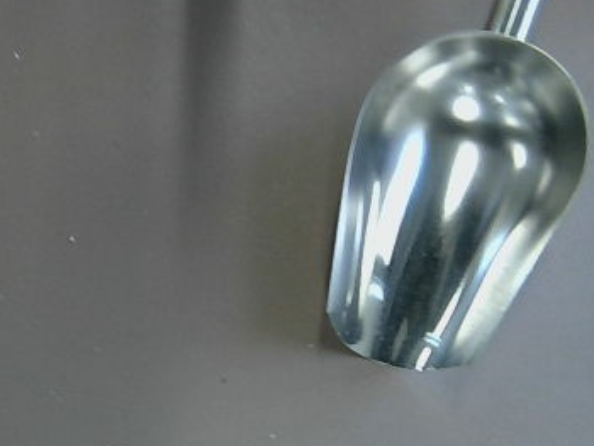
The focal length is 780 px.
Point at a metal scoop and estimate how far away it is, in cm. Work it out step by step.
Location: (467, 153)
Edge pixels: (391, 69), (580, 169)
Size in the image = √((580 − 391)² + (169 − 69)²) = 214 px
True size ≈ 9.1 cm
Depth = focal length × true size ÷ size in the image = 780 × 9.1 ÷ 214 = 33.2 cm
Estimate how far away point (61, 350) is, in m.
0.364
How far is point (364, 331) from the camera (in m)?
0.352
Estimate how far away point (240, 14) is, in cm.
37.8
